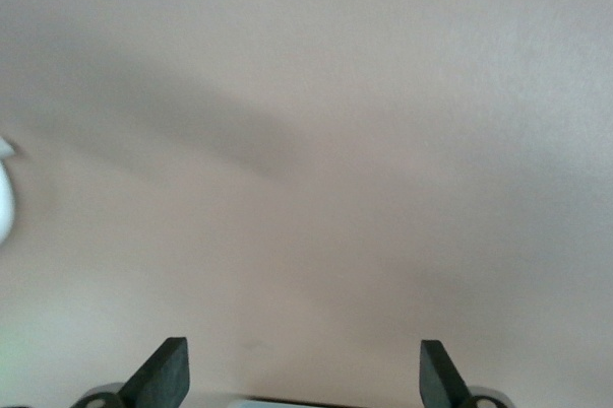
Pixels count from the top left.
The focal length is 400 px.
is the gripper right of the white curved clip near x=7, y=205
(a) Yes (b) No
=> (a) Yes
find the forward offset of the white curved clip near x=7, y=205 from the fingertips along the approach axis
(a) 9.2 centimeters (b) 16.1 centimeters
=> (b) 16.1 centimeters
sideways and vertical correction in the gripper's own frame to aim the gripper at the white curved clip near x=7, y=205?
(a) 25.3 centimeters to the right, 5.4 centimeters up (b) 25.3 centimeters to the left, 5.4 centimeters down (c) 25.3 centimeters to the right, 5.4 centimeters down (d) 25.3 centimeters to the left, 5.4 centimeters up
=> (d) 25.3 centimeters to the left, 5.4 centimeters up
